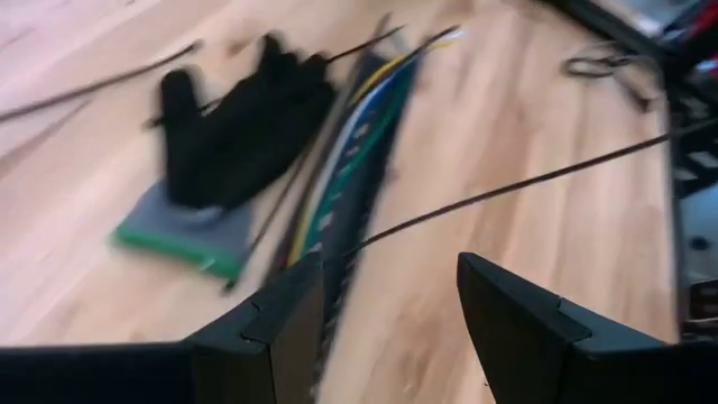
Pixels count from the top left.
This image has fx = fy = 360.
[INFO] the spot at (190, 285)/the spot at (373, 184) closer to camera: the spot at (190, 285)
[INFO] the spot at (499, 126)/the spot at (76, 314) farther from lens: the spot at (499, 126)
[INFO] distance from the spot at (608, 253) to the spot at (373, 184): 25.4cm
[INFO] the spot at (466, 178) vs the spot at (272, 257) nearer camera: the spot at (272, 257)
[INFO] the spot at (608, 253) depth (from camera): 36.4cm
